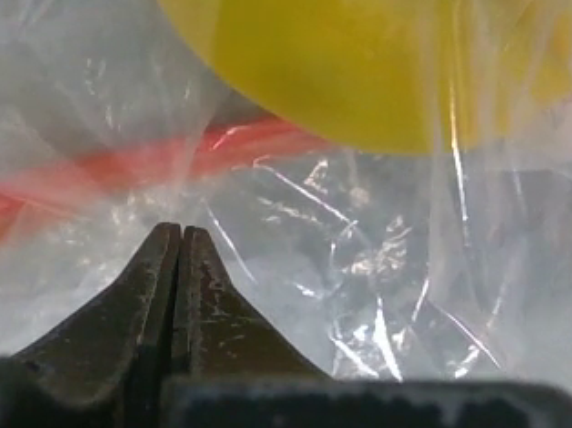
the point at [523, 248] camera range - 217 mm
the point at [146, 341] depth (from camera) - 88 mm
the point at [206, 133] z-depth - 178 mm
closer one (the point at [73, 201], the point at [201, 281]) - The point at [201, 281]
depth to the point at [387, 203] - 200 mm
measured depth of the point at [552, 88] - 185 mm
